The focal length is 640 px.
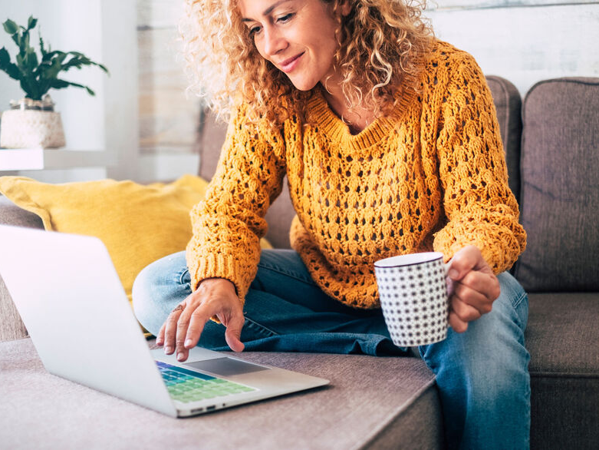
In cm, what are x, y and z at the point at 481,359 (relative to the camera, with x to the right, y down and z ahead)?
(25, 18, 87)

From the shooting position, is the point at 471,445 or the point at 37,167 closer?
the point at 471,445

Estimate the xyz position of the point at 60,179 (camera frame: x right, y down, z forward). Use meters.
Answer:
(-0.73, -0.14, 1.96)

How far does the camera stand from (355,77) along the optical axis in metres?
1.13

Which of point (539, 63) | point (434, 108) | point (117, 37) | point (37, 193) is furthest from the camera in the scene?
point (117, 37)

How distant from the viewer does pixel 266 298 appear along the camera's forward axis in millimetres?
1168

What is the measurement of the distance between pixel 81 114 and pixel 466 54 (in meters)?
1.32

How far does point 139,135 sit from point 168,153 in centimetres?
11

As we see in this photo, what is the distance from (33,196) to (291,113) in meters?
0.57

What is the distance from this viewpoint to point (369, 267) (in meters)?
1.17

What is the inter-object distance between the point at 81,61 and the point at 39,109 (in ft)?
0.55

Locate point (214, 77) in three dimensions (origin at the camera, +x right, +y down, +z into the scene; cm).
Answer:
(-17, -30, 131)

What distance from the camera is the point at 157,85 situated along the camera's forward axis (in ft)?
7.18

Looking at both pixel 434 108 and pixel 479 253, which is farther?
pixel 434 108

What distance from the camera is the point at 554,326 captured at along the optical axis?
3.75 feet

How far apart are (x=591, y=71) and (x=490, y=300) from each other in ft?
3.75

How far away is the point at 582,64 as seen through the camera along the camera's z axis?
1.70 meters

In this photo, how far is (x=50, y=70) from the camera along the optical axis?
1.58 metres

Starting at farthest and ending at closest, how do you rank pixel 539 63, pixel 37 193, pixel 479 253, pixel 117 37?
pixel 117 37, pixel 539 63, pixel 37 193, pixel 479 253

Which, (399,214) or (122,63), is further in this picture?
(122,63)

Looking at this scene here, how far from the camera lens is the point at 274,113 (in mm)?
1215

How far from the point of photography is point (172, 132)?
220cm

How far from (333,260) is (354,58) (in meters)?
0.37
